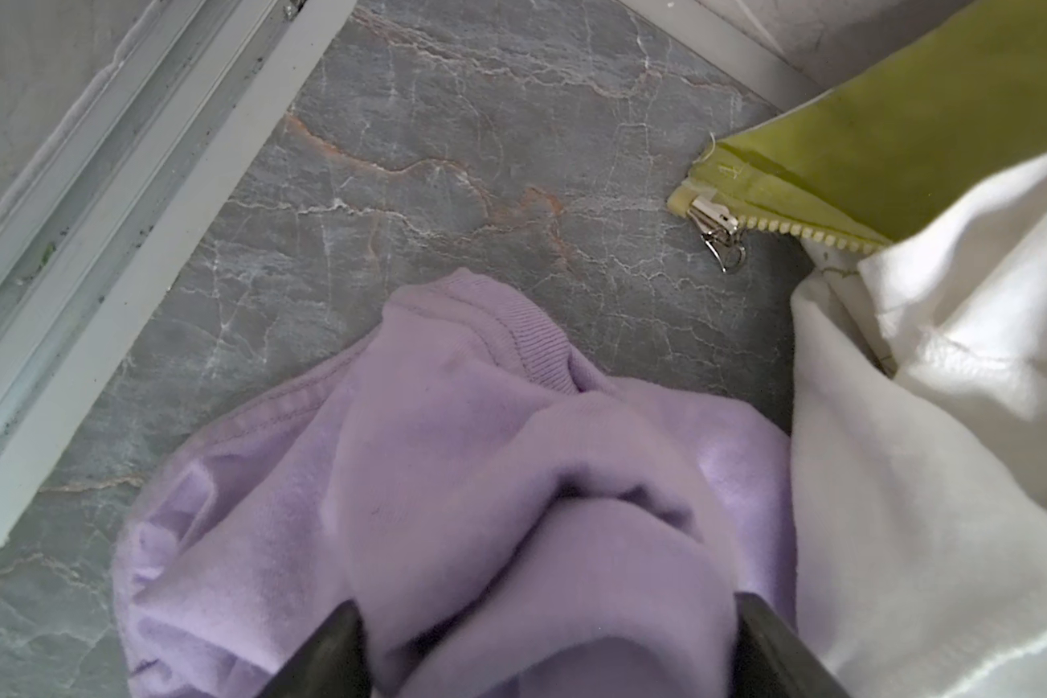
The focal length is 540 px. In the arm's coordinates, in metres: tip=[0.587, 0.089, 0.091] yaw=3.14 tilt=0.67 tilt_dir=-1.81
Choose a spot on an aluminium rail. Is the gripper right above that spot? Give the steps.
Aluminium rail: pixel (29, 270)
Going straight down, the gripper lands at: (499, 553)
Gap right in the image ≈ -0.163 m
Gap up in the image ≈ 0.087 m
Image right, in the arm's axes = (cos(yaw), sin(yaw)) = (cos(3.14), sin(3.14)) = (-1.000, 0.002)
Image up, in the arm's axes = (-sin(yaw), cos(yaw)) = (-0.002, -1.000)
Move = gap right × image right + gap up × image up = -0.163 × (-1.000, 0.002) + 0.087 × (-0.002, -1.000) = (0.163, -0.087) m
Target = tip + move = (0.587, 0.089) + (0.163, -0.087) = (0.750, 0.002) m
Length of the move = √(0.163² + (-0.087)²) = 0.185 m
Lined up (within 0.02 m)? 0.185 ≥ 0.02, so no
